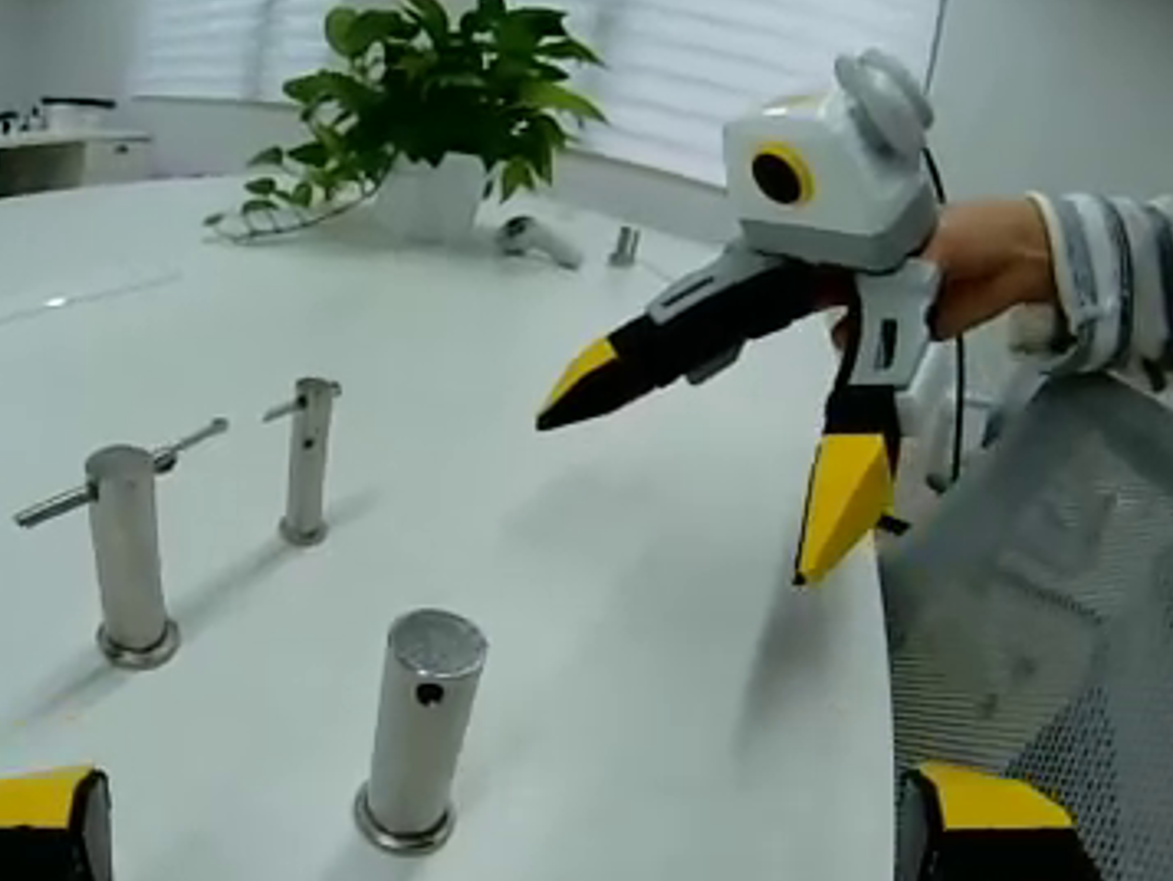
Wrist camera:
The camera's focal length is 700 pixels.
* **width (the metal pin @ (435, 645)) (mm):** 17
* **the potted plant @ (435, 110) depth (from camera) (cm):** 74.5
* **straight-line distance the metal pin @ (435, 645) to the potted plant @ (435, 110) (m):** 0.774
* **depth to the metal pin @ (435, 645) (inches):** 5.2
